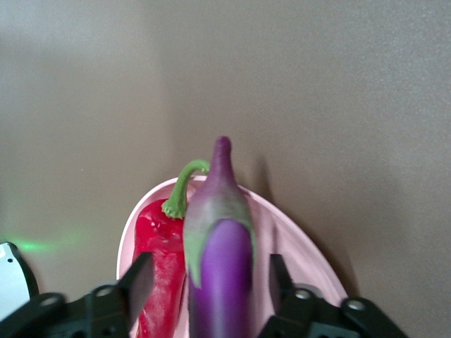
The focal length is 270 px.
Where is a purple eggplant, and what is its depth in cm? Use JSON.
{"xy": [220, 246], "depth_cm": 12.4}
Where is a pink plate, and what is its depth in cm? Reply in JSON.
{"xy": [279, 236], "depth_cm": 16.1}
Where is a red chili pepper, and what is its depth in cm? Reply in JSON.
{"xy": [158, 228], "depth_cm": 17.8}
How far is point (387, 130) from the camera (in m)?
0.131
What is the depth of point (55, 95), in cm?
34.2
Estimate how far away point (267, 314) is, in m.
0.174
